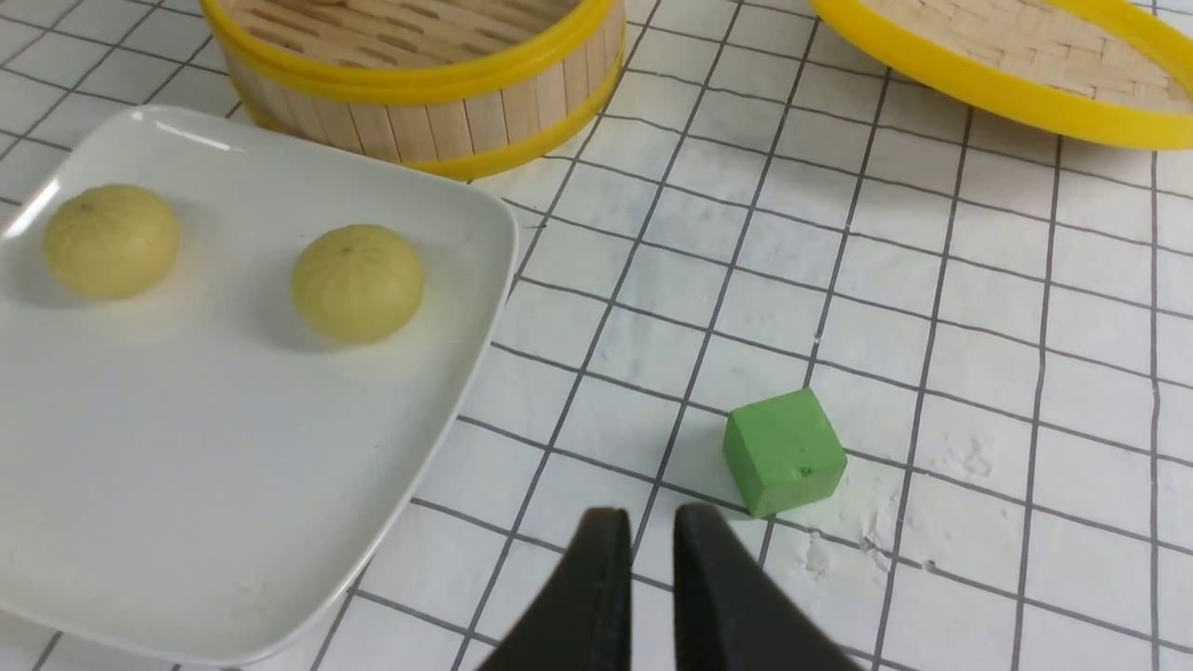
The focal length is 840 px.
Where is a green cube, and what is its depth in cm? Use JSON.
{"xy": [786, 453], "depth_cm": 30.8}
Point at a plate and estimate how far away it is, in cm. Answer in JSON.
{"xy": [447, 234], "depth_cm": 40.3}
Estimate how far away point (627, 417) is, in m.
0.357
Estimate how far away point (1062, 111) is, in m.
0.357
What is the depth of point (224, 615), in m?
0.309
